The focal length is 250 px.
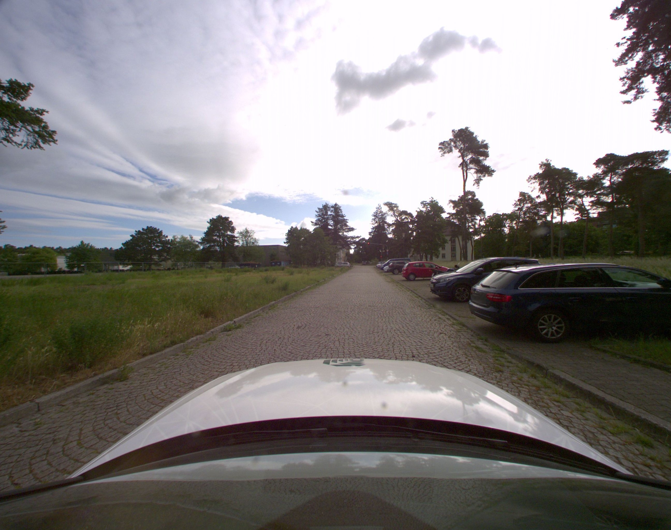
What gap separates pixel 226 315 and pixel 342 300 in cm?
425

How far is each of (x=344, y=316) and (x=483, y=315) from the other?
11.3 ft

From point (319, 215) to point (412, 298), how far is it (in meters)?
71.4

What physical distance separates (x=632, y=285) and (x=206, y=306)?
9906mm

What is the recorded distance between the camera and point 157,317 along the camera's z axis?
5740 mm

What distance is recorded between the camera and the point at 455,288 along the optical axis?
9349 mm

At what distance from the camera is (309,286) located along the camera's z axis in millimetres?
16451

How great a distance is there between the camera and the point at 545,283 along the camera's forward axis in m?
4.82

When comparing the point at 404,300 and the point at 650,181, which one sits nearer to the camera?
the point at 404,300

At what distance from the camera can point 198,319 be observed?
6384 millimetres

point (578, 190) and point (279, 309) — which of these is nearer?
point (279, 309)

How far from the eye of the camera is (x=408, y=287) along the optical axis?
580 inches

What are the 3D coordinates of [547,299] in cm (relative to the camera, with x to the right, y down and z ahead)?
(387, 67, 469)

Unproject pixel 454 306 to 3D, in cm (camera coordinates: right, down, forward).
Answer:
(385, 142, 846)

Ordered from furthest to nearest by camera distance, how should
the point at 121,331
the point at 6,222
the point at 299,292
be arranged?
the point at 6,222 → the point at 299,292 → the point at 121,331

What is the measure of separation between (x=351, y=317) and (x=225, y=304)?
157 inches

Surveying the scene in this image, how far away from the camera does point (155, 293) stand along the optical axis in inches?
390

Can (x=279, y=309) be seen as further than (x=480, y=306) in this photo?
Yes

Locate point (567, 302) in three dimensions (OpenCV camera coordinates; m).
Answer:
(4.16, 0.70, 4.59)

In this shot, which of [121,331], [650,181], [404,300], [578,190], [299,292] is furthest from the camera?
[578,190]

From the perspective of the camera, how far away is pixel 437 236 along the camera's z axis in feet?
225

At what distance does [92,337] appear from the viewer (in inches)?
156

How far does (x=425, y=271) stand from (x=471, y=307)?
1420cm
